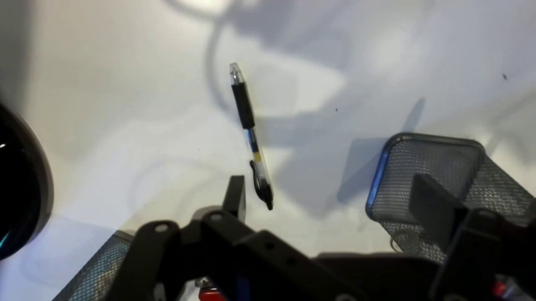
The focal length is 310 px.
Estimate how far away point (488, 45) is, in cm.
24.9
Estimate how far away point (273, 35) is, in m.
0.242
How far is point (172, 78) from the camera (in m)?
0.254
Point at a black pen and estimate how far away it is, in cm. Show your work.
Pixel: (261, 180)
Edge pixels: (232, 63), (268, 209)
Apparent size = √((268 - 232)² + (209 - 63)²) = 150 px
Real size ≈ 14.1 cm
Distance from the camera = focal length × real size / apparent size = 310 × 14.1 / 150 = 29.1 cm
